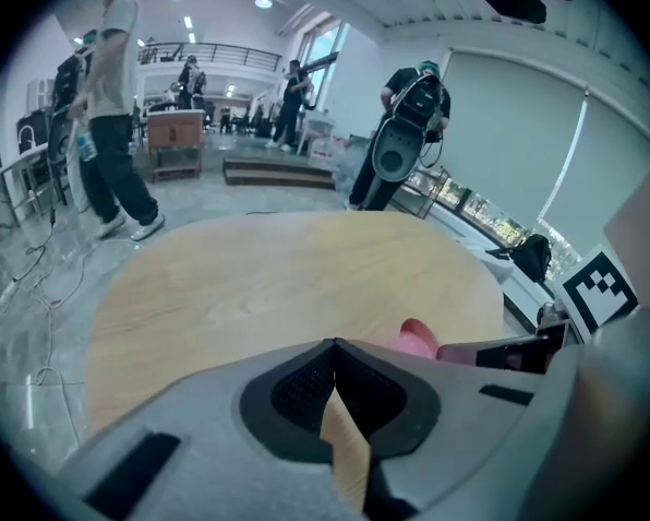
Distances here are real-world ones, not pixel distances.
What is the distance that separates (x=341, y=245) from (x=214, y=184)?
184.0 cm

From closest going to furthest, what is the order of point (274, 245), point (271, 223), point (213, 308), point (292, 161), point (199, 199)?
point (213, 308), point (274, 245), point (271, 223), point (199, 199), point (292, 161)

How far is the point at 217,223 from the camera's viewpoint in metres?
0.260

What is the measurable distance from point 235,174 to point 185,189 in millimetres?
537

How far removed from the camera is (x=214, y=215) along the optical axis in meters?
1.057

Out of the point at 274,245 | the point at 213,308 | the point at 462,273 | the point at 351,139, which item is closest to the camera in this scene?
the point at 213,308

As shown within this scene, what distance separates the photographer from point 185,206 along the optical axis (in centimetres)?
104.8

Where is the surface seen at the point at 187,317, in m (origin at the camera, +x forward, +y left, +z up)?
(0.136, 0.142, -0.059)

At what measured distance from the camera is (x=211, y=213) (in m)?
1.070

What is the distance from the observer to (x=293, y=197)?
164.0cm

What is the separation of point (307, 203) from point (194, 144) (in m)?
1.390

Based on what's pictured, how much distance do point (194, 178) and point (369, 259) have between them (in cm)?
217.4

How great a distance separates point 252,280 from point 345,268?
13.9cm

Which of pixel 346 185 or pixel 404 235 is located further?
pixel 346 185

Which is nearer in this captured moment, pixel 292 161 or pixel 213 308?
pixel 213 308

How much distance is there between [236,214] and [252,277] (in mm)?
1162

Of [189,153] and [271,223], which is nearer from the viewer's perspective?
[271,223]

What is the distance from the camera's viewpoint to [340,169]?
200.1 cm

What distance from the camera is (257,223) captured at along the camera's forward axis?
0.289 m

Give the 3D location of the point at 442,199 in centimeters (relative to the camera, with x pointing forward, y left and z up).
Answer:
(171.3, -146.2, 76.0)

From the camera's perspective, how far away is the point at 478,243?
47.94 inches

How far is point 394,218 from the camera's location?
0.522 metres

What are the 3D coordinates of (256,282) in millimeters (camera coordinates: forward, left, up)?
(195, 85, -27)
